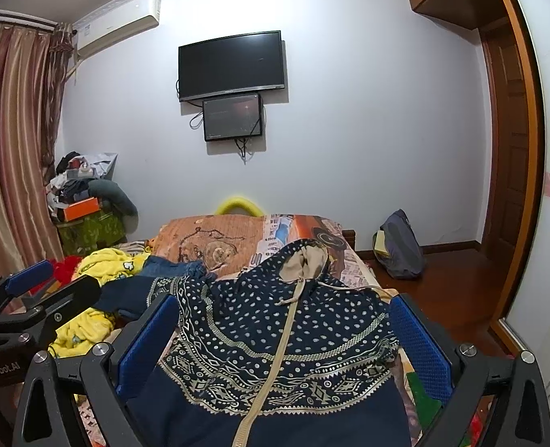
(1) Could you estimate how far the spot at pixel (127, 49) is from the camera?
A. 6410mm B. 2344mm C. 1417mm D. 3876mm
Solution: C.
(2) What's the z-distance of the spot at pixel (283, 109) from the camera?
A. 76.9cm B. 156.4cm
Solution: B.
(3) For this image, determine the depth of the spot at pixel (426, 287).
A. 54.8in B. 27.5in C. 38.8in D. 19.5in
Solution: A.
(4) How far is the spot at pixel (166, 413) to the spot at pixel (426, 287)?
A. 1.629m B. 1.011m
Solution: A.
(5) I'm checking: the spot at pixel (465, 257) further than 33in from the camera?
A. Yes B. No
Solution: A.
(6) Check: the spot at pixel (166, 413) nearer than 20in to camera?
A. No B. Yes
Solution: B.
